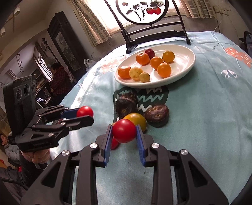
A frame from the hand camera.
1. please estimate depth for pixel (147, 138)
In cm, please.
roughly 9.2 centimeters
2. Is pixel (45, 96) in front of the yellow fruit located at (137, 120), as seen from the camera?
no
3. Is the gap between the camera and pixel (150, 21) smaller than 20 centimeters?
no
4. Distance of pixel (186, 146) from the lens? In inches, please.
roughly 4.3 inches
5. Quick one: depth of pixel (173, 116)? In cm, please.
roughly 15.2 centimeters
